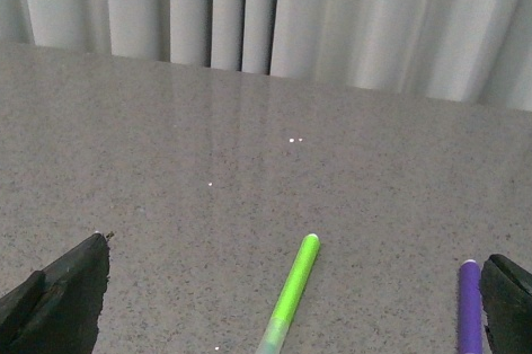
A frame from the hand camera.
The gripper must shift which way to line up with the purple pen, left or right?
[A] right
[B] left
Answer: A
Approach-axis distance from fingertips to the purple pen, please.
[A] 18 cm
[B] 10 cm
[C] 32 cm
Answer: A
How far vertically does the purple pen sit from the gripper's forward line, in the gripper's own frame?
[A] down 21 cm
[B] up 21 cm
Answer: A
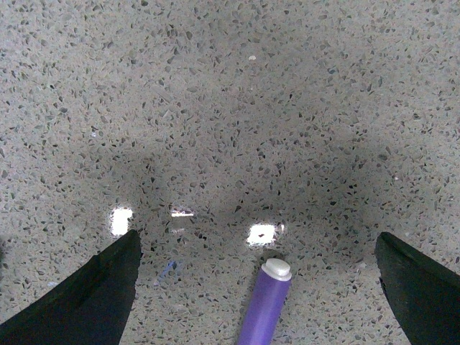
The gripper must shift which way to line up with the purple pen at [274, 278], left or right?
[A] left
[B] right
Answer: B
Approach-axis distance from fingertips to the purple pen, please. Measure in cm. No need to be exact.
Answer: 1 cm
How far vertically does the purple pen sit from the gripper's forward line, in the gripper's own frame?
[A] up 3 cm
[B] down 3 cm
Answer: B
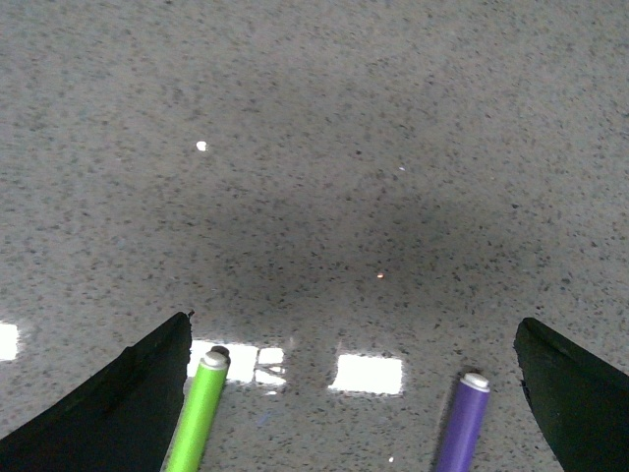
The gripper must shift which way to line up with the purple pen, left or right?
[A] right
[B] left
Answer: A
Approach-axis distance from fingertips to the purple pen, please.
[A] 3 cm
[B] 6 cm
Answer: B
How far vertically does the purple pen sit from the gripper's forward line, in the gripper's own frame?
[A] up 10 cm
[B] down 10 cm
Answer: B
